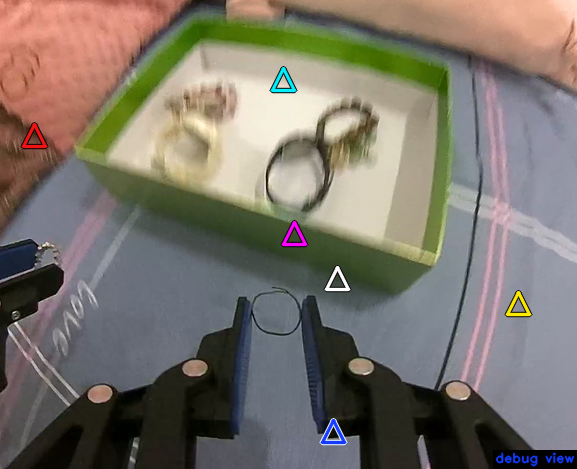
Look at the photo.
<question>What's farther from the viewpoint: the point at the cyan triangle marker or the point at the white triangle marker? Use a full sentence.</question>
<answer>Comparing the point at the cyan triangle marker with the point at the white triangle marker, the object at greater depth is the point at the cyan triangle marker.</answer>
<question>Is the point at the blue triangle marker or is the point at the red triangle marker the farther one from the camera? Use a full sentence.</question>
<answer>Comparing the point at the red triangle marker and the point at the blue triangle marker, the more distant object is the point at the red triangle marker.</answer>
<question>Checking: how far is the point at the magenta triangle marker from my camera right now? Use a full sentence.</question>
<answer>The scene depth at the point at the magenta triangle marker is 19.7 cm.</answer>
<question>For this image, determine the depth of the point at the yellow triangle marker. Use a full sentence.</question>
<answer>The distance from the camera to the point at the yellow triangle marker is 22.4 cm.</answer>
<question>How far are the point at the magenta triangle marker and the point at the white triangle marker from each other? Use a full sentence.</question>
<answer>In the real scene, the point at the magenta triangle marker and the point at the white triangle marker are separated by 6.5 cm, point to point.</answer>
